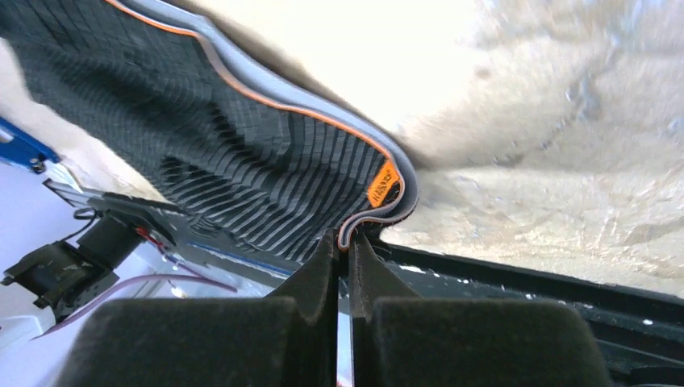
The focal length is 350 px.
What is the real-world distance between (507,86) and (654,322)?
5.24 inches

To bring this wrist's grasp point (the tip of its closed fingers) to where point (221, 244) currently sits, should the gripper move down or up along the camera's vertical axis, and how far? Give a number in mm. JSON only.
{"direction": "down", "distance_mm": 34}

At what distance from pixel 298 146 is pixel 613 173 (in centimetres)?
12.5

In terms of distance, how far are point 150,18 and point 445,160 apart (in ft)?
0.461

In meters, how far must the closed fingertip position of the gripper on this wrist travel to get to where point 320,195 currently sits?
0.035

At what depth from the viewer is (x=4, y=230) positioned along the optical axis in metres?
0.618

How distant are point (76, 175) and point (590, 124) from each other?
0.610 meters

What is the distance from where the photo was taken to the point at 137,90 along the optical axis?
0.198m

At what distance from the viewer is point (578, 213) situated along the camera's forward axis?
0.429 feet

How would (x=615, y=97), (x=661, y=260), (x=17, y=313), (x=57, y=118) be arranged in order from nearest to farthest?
(x=615, y=97), (x=661, y=260), (x=57, y=118), (x=17, y=313)

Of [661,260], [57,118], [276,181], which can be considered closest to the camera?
[661,260]

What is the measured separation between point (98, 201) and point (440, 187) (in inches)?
21.47

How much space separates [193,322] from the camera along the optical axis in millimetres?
33

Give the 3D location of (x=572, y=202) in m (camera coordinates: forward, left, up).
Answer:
(0.129, -0.083, -0.001)

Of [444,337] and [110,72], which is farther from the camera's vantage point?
[110,72]

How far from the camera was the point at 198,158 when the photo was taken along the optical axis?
0.190 m

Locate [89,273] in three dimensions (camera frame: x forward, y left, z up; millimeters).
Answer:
(443, 331, -95)

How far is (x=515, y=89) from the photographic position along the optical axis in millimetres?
107

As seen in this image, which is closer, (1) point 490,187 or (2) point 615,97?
(2) point 615,97

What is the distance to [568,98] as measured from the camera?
3.99 inches

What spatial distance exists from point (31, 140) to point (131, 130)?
36.6 cm

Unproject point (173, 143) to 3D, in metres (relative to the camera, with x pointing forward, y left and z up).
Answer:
(0.194, 0.098, 0.031)

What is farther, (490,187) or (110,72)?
(110,72)

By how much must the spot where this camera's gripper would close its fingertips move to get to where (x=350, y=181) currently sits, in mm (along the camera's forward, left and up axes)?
(21, -3, 24)

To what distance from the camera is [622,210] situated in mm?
121

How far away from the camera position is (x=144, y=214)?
438mm

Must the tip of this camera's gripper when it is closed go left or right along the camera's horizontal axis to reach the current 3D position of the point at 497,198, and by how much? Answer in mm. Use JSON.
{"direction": "right", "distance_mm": 63}
